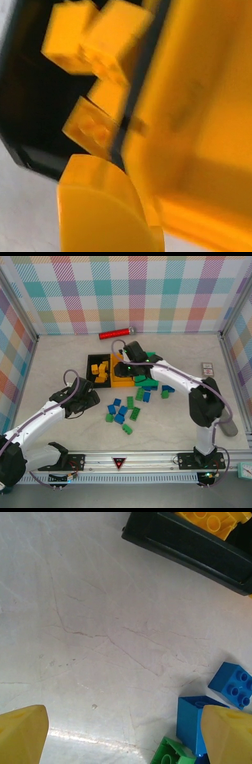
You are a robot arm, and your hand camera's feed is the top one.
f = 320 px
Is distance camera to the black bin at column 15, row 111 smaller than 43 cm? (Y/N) Y
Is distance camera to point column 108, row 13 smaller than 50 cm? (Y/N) Y
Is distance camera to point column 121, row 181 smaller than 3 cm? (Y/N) N
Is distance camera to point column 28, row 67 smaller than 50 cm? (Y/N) Y
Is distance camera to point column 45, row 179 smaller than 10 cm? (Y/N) N
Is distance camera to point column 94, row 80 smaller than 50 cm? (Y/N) Y
